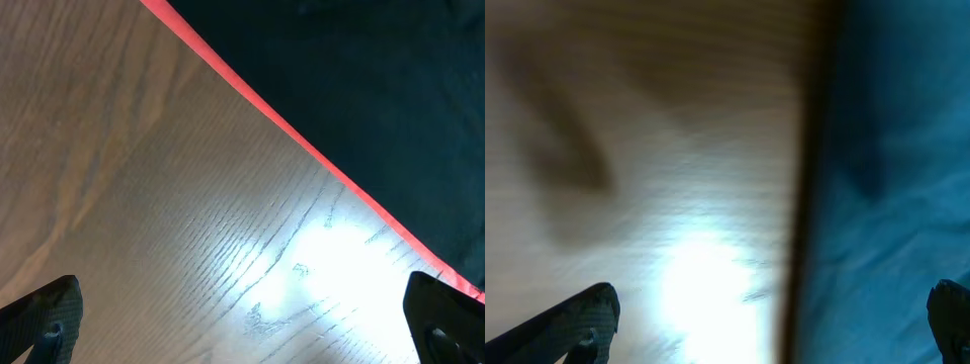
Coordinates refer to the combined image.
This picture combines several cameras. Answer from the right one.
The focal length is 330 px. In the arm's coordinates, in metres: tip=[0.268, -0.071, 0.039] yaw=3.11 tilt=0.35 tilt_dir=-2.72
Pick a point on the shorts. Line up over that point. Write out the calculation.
Shorts: pixel (954, 162)
Spot straight below the gripper: (735, 225)
Offset right in the image ≈ 0.115 m
Offset up in the image ≈ 0.021 m
Image right, in the arm's axes = (cos(yaw), sin(yaw)) = (cos(3.11), sin(3.11)) = (-1.000, 0.032)
Image up, in the arm's axes = (-sin(yaw), cos(yaw)) = (-0.032, -1.000)
Move = offset right * image right + offset up * image up = 0.115 * (-1.000, 0.032) + 0.021 * (-0.032, -1.000) = (-0.116, -0.017) m
New position = tip + move = (0.268, -0.071) + (-0.116, -0.017) = (0.152, -0.088) m
Distance to move = sqrt((-0.116)^2 + (-0.017)^2) = 0.117 m
Lined up to begin with (within 0.02 m)? 0.117 >= 0.02, so no
